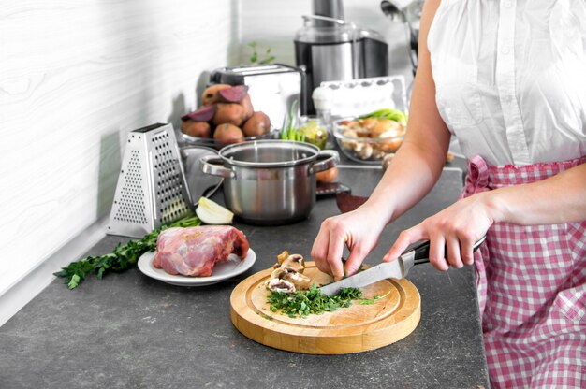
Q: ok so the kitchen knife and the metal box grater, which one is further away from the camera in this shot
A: metal box grater
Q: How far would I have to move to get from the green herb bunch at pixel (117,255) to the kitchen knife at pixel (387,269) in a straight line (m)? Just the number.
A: 0.52
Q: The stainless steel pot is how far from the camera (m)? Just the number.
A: 2.34
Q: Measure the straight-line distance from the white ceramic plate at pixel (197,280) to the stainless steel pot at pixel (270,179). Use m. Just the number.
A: 0.35
